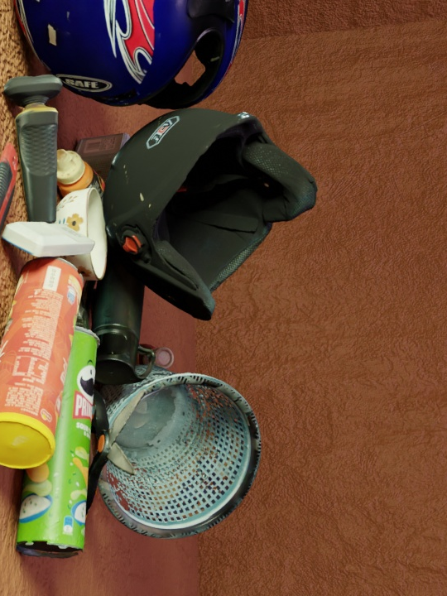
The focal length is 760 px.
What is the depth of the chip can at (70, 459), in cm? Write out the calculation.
Edge pixels: (76, 326), (59, 557)
True size parallel to the image plane ~ 24.5 cm
Size in pixels = sqrt((76 - 59)**2 + (557 - 326)**2) = 232 px
Depth = focal length * true size / size in pixels = 760 * 24.5 / 232 = 80.3 cm
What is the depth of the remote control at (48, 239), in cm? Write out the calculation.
Edge pixels: (4, 239), (91, 239)
True size parallel to the image plane ~ 9.2 cm
Size in pixels = 91 - 4 = 87 px
Depth = focal length * true size / size in pixels = 760 * 9.2 / 87 = 80.4 cm
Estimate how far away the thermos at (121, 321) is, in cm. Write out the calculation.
Edge pixels: (111, 240), (105, 384)
True size parallel to the image plane ~ 19.6 cm
Size in pixels = sqrt((111 - 105)**2 + (384 - 240)**2) = 144 px
Depth = focal length * true size / size in pixels = 760 * 19.6 / 144 = 103.4 cm
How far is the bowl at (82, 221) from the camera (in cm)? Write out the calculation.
Edge pixels: (77, 190), (90, 280)
True size parallel to the image plane ~ 11.2 cm
Size in pixels = sqrt((90 - 77)**2 + (280 - 190)**2) = 91 px
Depth = focal length * true size / size in pixels = 760 * 11.2 / 91 = 93.5 cm
